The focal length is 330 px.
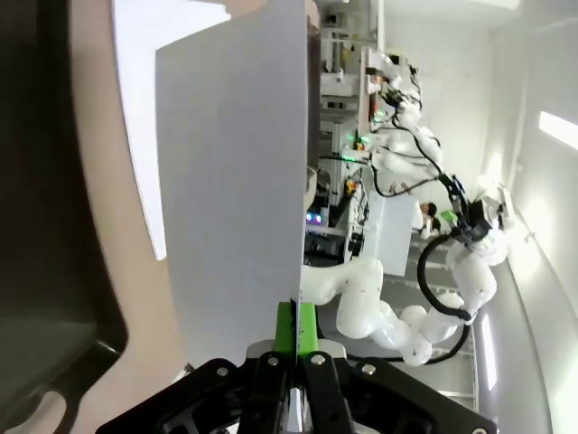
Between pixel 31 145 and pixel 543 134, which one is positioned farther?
pixel 543 134

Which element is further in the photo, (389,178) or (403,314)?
(389,178)

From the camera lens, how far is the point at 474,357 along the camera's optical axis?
11.824 ft

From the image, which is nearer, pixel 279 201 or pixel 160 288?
pixel 279 201

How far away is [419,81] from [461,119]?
88.8 centimetres

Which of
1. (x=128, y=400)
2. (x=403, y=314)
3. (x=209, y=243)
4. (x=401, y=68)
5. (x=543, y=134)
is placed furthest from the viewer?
(x=401, y=68)

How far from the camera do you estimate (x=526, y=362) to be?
239.5 cm

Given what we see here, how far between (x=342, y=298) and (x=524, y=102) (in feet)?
12.641

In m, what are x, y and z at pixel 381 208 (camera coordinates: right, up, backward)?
(0.721, 0.091, -2.450)

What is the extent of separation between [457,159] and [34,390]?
557.5 cm

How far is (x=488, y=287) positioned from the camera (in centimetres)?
68.8

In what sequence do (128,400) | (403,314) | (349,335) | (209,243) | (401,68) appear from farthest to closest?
1. (401,68)
2. (403,314)
3. (349,335)
4. (128,400)
5. (209,243)

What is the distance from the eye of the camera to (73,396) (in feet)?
0.735

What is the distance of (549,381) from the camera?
1896 mm

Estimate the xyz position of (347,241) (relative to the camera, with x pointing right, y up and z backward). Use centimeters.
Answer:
(47.6, -17.4, -259.4)

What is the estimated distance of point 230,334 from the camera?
7.47 inches

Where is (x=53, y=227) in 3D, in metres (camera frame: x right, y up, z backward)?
(-0.193, -0.006, -0.221)

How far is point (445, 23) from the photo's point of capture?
3.858 metres

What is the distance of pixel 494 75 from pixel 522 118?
1.262m

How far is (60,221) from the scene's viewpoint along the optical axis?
22.6 centimetres

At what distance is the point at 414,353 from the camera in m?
1.015

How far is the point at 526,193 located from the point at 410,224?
1989 mm

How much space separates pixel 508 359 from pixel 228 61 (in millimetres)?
3908
